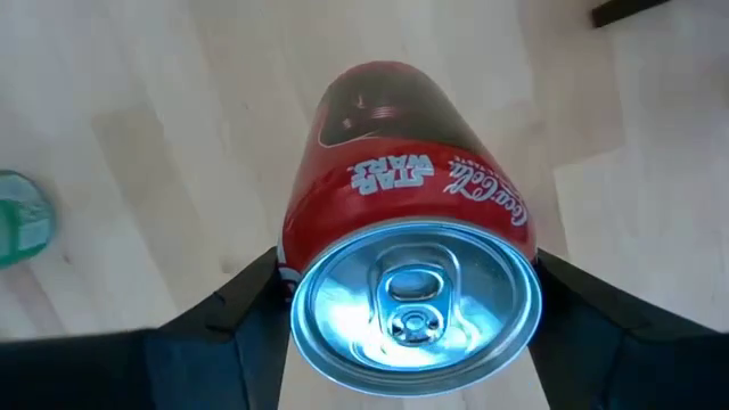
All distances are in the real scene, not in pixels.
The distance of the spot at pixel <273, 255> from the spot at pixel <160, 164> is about 19.6 cm.
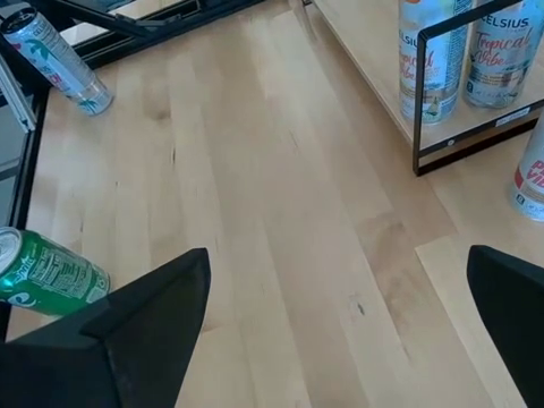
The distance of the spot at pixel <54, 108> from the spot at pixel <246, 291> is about 52.7 cm.
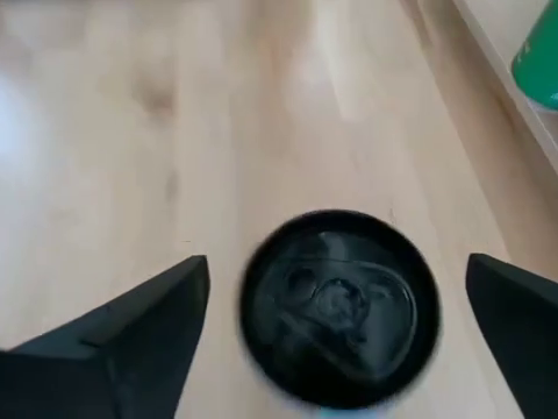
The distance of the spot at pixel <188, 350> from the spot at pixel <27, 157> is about 30.9 cm.
